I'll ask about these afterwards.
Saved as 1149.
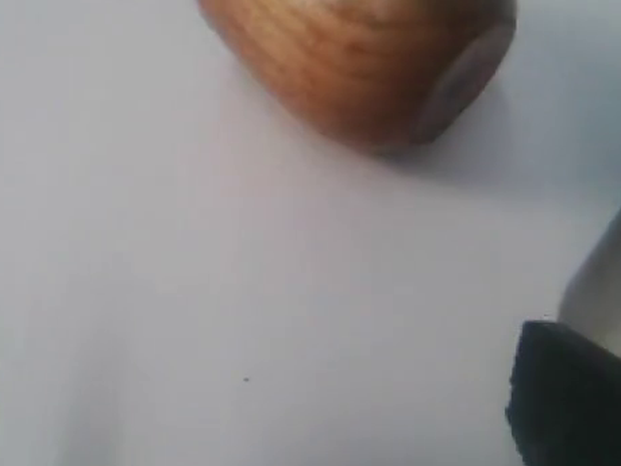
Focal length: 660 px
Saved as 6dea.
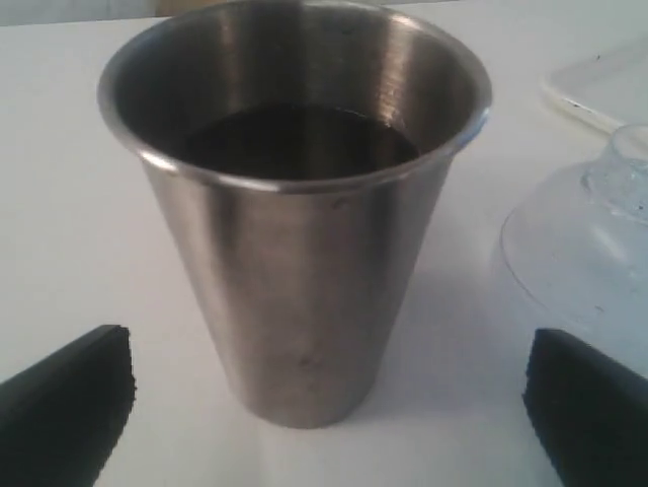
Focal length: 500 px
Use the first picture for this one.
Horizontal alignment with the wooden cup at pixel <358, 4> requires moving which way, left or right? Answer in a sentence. Pretty sure it's right.
